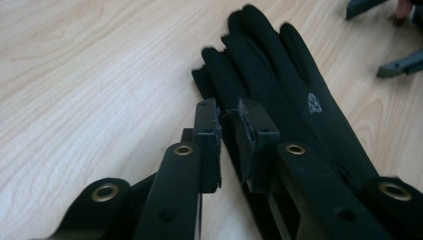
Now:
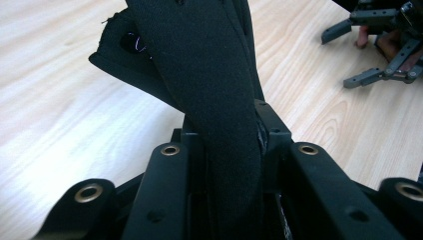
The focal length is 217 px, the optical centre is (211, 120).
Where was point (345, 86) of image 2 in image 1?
[381, 77]
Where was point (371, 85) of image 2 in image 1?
[412, 76]
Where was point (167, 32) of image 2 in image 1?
moved
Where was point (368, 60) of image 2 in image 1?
[406, 42]
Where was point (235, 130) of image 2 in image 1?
moved
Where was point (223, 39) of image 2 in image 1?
moved
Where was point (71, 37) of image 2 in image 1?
out of view
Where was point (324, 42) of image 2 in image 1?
[349, 16]
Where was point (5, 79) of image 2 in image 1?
out of view
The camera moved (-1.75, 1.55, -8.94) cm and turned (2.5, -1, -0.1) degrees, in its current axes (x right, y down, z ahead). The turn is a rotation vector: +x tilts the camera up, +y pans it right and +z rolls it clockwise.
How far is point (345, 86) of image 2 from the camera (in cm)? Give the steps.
In image 1: (381, 77)
Lens distortion: small
Corrected for the turn = (381, 77) rotated by (-2.5, 1, 0.1) degrees = (386, 87)
Disparity in x = 386 − 345 = 41 px
Pixels from centre = 386 − 211 = 175 px
Depth = (focal length × move right − pixels from centre × move ahead) ÷ disparity = (217 × (-1.75) − 175 × (-8.94)) ÷ 41 = (-379.75 − (-1564.5)) ÷ 41 = 1184.75 ÷ 41 = 28.9 cm
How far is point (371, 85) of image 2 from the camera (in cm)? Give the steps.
In image 1: (412, 76)
Lens distortion: small
Corrected for the turn = (412, 76) rotated by (-2.5, 1, 0.1) degrees = (418, 85)
Disparity in x = 418 − 371 = 47 px
Pixels from centre = 418 − 211 = 207 px
Depth = (focal length × move right − pixels from centre × move ahead) ÷ disparity = (217 × (-1.75) − 207 × (-8.94)) ÷ 47 = (-379.75 − (-1850.58)) ÷ 47 = 1470.83 ÷ 47 = 31.3 cm
